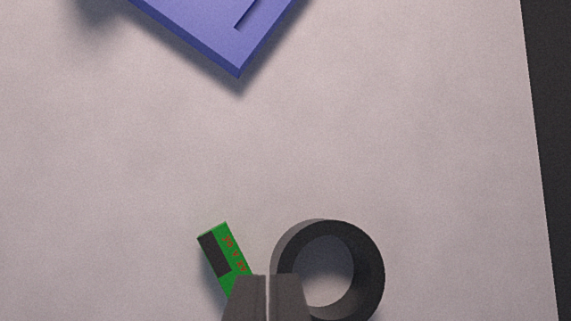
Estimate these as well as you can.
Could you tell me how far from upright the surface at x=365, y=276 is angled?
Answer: 0 degrees
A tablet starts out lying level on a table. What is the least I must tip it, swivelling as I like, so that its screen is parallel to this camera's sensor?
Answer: 12 degrees
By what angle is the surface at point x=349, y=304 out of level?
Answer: 90 degrees
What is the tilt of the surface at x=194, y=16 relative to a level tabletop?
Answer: 0 degrees
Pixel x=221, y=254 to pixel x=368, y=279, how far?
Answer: 14.0 centimetres
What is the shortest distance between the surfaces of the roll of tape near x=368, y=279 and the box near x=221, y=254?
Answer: 1.4 centimetres
